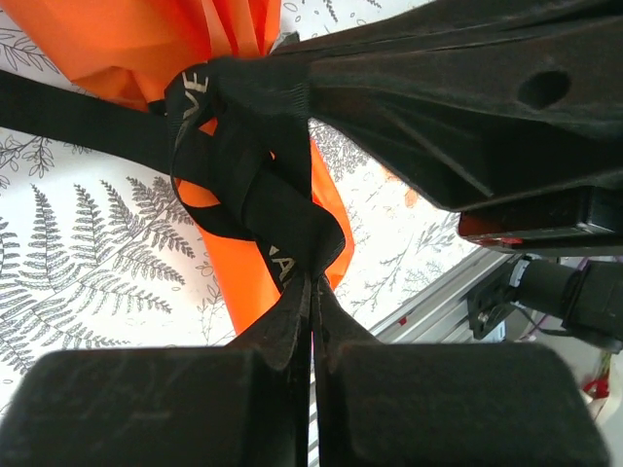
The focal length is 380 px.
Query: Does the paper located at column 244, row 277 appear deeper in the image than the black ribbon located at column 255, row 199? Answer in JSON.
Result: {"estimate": true}
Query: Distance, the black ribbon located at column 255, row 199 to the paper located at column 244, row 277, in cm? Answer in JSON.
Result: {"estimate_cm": 5.3}
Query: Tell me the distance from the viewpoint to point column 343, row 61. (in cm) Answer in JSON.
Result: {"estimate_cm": 9.9}
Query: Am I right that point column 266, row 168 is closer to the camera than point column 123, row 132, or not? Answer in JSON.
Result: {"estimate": true}
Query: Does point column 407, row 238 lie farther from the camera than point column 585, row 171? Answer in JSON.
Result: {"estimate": true}
